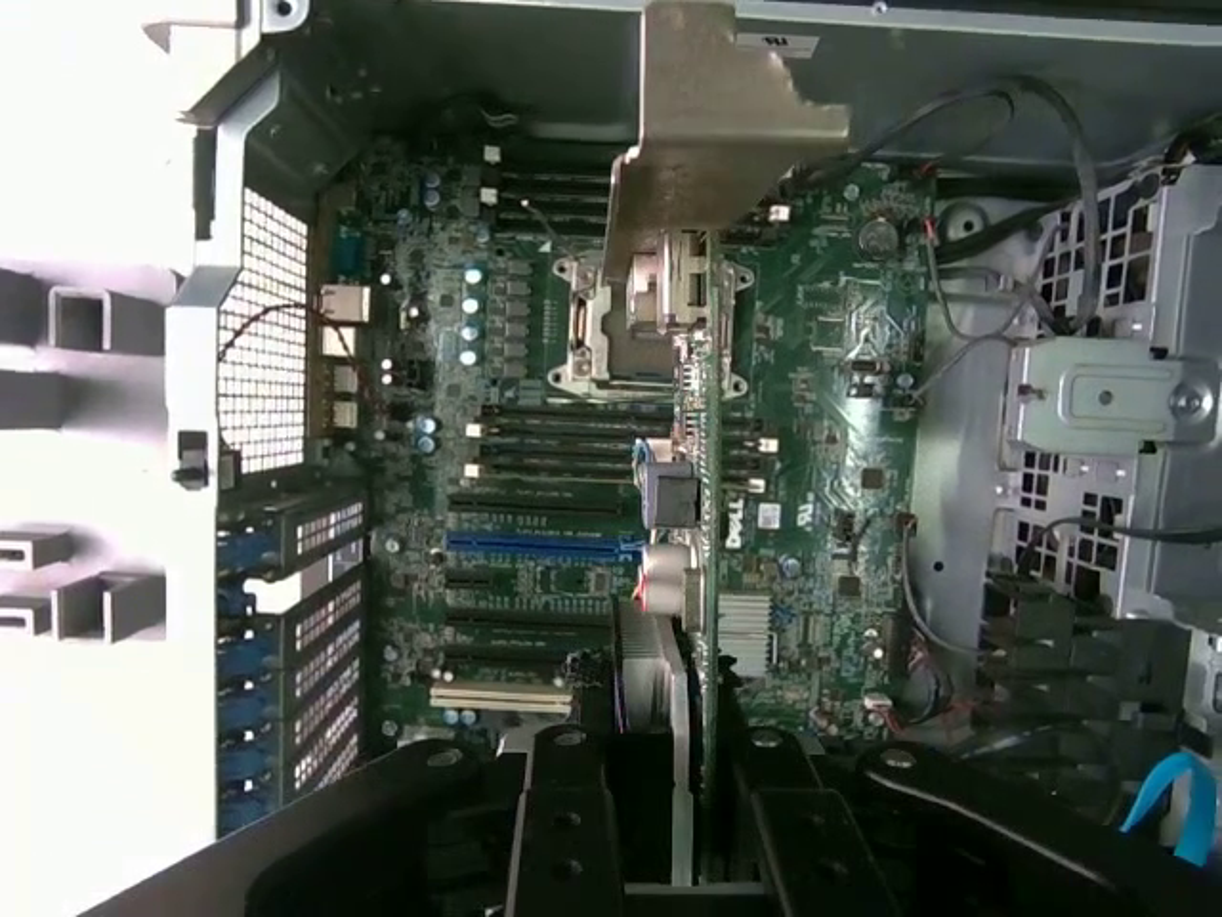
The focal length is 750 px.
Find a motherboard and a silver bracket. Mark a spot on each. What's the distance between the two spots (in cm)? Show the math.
Motherboard: at (516, 402), depth ~ 39.0 cm
Silver bracket: at (1093, 396), depth ~ 31.2 cm
Gap across the image ~ 25.0 cm
Depth gap = 39.0 - 31.2 = 7.8 cm
Distance = sqrt(gap across the image**2 + depth gap**2) = sqrt(25.0**2 + 7.8**2) = 26.2 cm
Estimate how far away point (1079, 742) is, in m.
0.324
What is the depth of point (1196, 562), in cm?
31.8
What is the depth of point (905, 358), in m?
0.389
